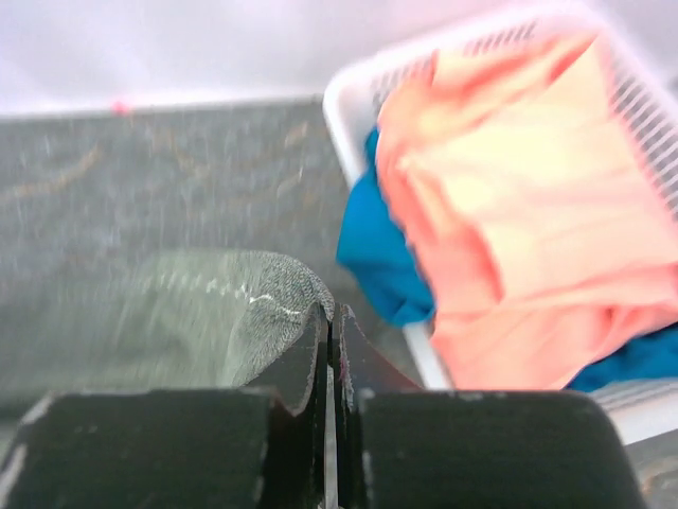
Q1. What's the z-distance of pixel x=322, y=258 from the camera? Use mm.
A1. 432 mm or so.

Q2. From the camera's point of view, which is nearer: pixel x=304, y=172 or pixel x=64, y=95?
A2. Pixel x=304, y=172.

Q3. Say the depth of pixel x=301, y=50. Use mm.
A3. Around 459 mm.

